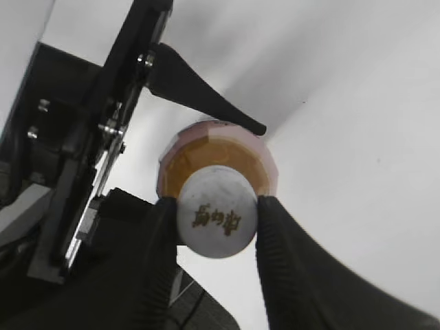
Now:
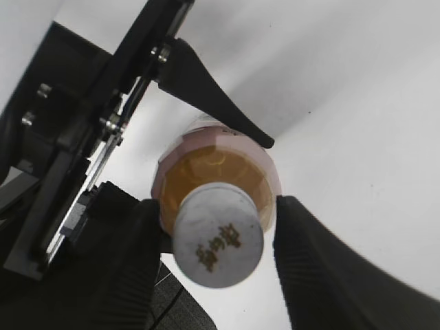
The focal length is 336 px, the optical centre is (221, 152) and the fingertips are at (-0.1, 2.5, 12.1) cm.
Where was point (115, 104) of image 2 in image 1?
[112, 112]
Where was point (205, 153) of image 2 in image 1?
[199, 145]
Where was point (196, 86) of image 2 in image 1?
[183, 85]
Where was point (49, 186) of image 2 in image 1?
[61, 193]
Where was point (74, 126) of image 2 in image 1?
[75, 132]
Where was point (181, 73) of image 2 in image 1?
[168, 75]
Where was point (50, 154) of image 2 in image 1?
[57, 162]
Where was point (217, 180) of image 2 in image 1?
[213, 164]
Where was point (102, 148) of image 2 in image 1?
[105, 156]
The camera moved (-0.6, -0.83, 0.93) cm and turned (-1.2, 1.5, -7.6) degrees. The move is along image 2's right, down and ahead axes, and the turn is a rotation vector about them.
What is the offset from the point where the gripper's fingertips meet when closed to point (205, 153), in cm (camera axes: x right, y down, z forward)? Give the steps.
Same point in image 1: (199, 145)
Lens distortion: small
Corrected for the turn = (199, 145) rotated by (1.2, -1.5, 7.6) degrees = (192, 135)
Shift in y = 135 - 153 = -18 px
Pixels from centre = 135 - 152 = -17 px
Depth = (focal length * move down - pixels from centre * move ahead) / shift = (336 * (-0.83) - (-17) * 0.93) / (-18) = (-278.88 - (-15.81)) / (-18) = -263.07 / (-18) = 14.6 cm
Right of the camera = (x - centre x) * depth / focal length = (205 - 221) * 14.6 / 336 = -0.7 cm
Down from the camera = (y - centre y) * depth / focal length = (153 - 152) * 14.6 / 336 = 0.0 cm
Offset = (right, down, depth) - fingertips = (-0.7, 0.0, 14.6) - (-0.1, 2.5, 12.1) = (-0.6, -2.5, 2.5) cm
Between the fingers? no
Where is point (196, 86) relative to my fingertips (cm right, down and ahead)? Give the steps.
Same point in image 1: (183, 85)
Lens distortion: small
Corrected for the turn = (183, 85) rotated by (1.2, -1.5, 7.6) degrees = (184, 72)
Shift in y = 72 - 86 = -14 px
Pixels from centre = 72 - 152 = -80 px
Depth = (focal length * move down - pixels from centre * move ahead) / shift = (336 * (-0.83) - (-80) * 0.93) / (-14) = (-278.88 - (-74.4)) / (-14) = -204.48 / (-14) = 14.6 cm
Right of the camera = (x - centre x) * depth / focal length = (196 - 221) * 14.6 / 336 = -1.1 cm
Down from the camera = (y - centre y) * depth / focal length = (86 - 152) * 14.6 / 336 = -2.9 cm
Offset = (right, down, depth) - fingertips = (-1.1, -2.9, 14.6) - (-0.1, 2.5, 12.1) = (-1.0, -5.4, 2.5) cm
Between the fingers? no
